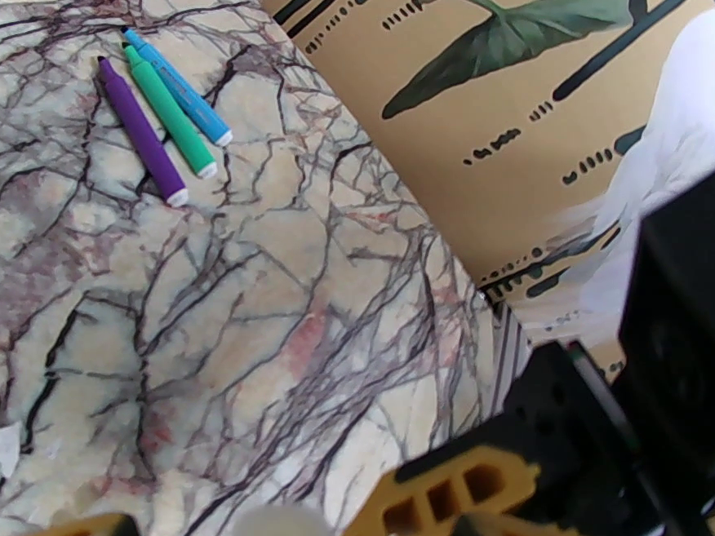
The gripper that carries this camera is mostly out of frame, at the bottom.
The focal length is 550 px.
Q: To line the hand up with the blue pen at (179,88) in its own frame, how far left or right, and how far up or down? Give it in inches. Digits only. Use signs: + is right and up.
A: [-2.6, 1.2]
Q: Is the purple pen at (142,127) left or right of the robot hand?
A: left
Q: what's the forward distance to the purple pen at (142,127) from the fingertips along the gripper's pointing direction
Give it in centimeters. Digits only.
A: 27.8
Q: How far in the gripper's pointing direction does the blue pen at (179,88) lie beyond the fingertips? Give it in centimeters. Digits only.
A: 33.2
